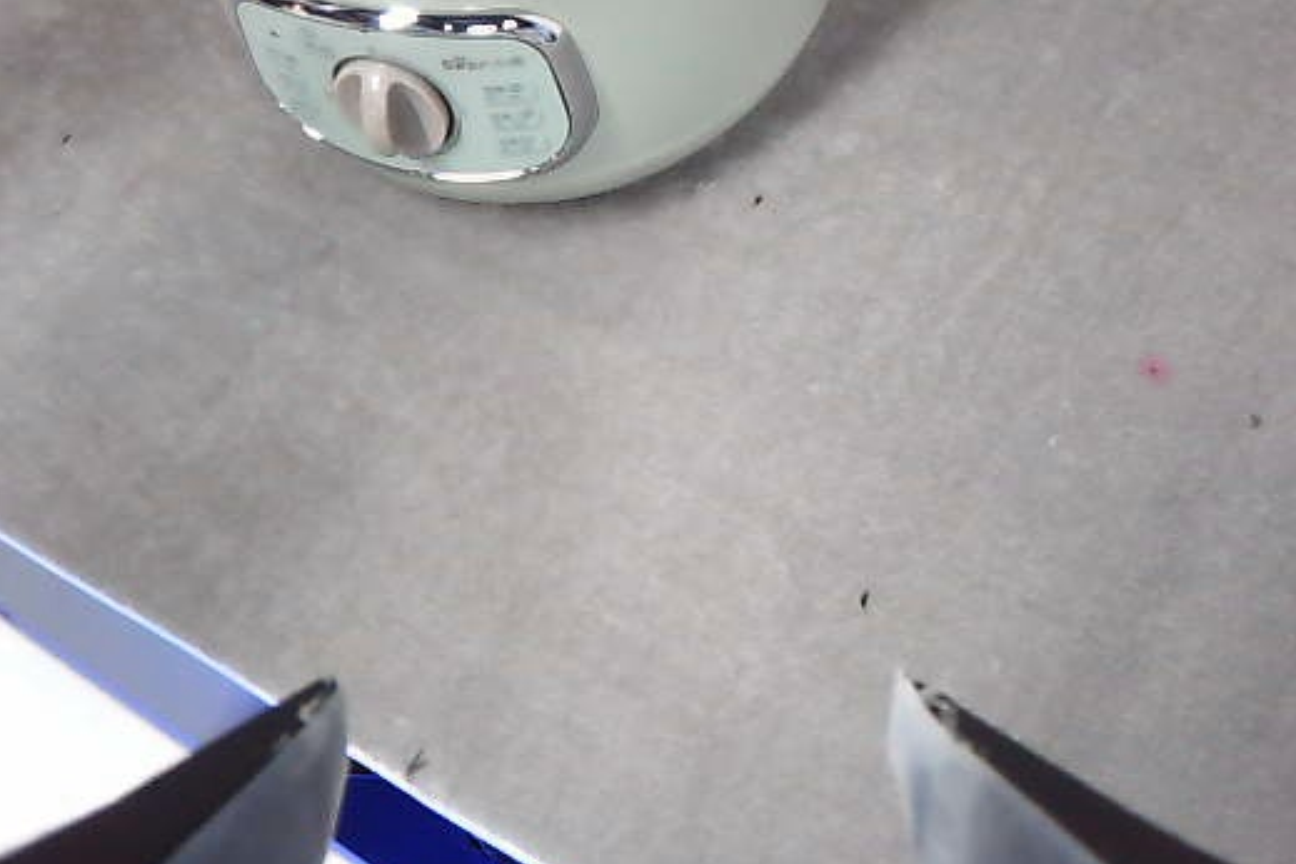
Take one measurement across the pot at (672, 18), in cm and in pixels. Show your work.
Physical size ≈ 19.5 cm
Edge pixels: (245, 49), (800, 49)
Apparent size = 800 - 245 = 555 px
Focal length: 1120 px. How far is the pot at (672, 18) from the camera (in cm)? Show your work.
Depth = focal length · physical size / apparent size = 1120 · 19.5 / 555 = 39.4 cm
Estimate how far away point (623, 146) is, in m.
0.397
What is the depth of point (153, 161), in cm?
47.8
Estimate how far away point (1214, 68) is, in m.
0.438
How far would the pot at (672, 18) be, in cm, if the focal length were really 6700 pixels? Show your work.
Depth = focal length · physical size / apparent size = 6700 · 19.5 / 555 = 235.4 cm
